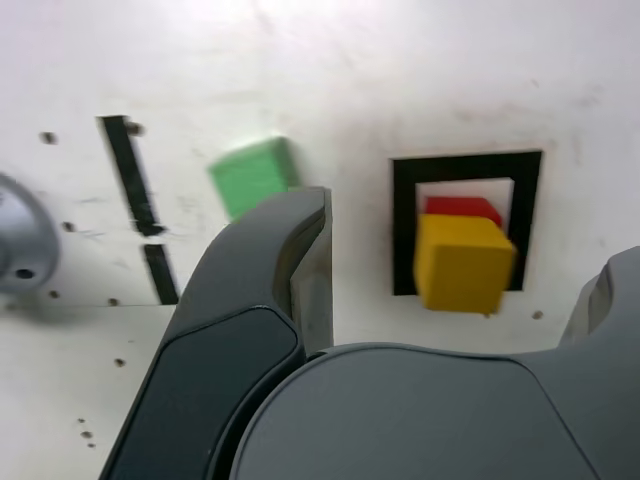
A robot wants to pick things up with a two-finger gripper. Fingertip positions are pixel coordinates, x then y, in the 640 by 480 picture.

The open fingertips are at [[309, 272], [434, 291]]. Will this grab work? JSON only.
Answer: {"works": false, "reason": "finger_hits_object"}

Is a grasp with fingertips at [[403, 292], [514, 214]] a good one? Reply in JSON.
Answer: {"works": true}

